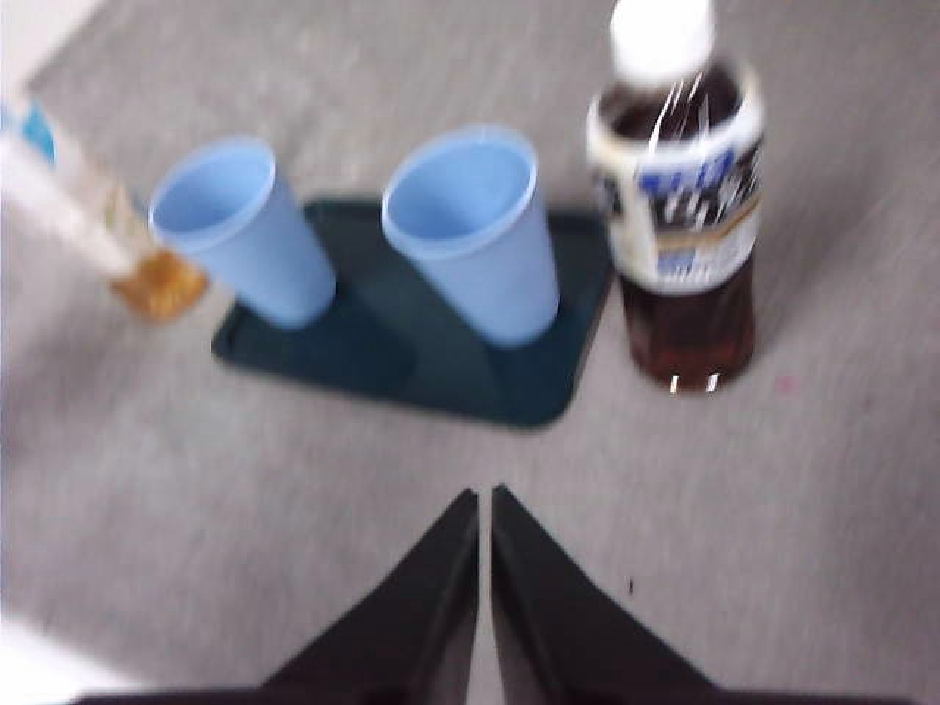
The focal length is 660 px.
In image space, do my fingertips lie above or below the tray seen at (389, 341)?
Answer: In the picture, the fingertips are below the tray seen at (389, 341).
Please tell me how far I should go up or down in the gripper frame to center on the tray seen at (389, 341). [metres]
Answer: You'd move 0.078 m down.
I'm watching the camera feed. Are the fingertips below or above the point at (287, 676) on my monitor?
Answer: The fingertips appear above the point at (287, 676) in the photo.
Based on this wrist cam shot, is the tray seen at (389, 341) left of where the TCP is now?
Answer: yes
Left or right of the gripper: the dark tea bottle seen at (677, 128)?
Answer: I'd say right.
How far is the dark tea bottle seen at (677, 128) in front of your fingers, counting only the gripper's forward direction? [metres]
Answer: I'd say 0.134 m.
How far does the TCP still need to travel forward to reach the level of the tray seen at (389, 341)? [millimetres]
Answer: 300 mm in the pointing direction.
